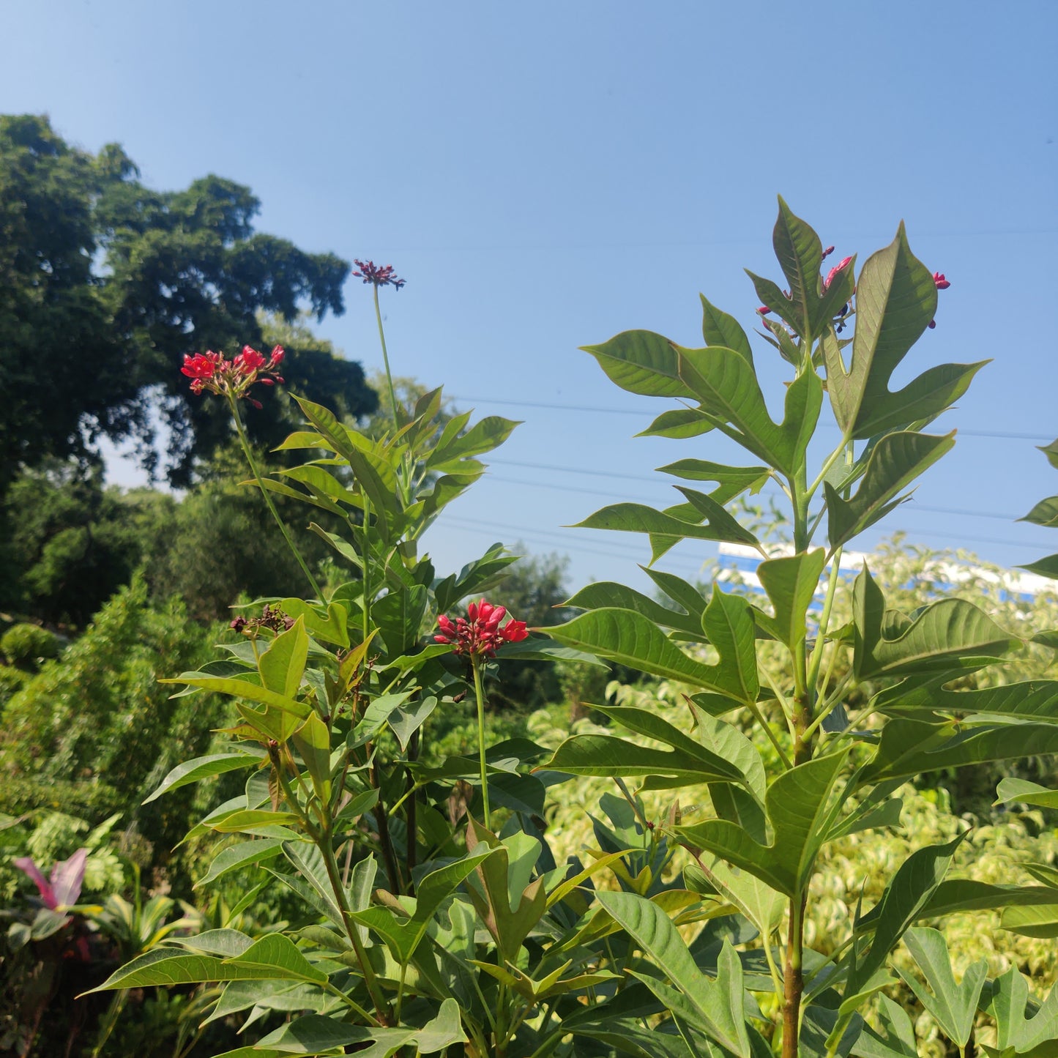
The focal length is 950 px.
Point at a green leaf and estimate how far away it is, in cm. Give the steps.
Pixel: (206, 968)
Endpoints: (83, 993), (325, 974)
Apparent size = sqrt((325 - 83)^2 + (993 - 974)^2) = 243 px
Real size: about 12.9 cm
Depth = focal length * real size / apparent size = 950 * 12.9 / 243 = 50.4 cm
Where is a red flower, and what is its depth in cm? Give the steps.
Pixel: (233, 371)
Endpoints: (184, 373), (277, 370)
Apparent size = sqrt((277 - 184)^2 + (373 - 370)^2) = 93 px
Real size: about 7.5 cm
Depth = focal length * real size / apparent size = 950 * 7.5 / 93 = 76.6 cm
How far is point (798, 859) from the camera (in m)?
0.459
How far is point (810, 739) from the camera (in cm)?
52.1
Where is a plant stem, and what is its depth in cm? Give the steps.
Pixel: (268, 496)
Endpoints: (228, 399), (321, 600)
Apparent size = sqrt((321 - 228)^2 + (600 - 399)^2) = 221 px
Real size: about 16.7 cm
Depth = focal length * real size / apparent size = 950 * 16.7 / 221 = 71.8 cm
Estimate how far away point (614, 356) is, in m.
0.549
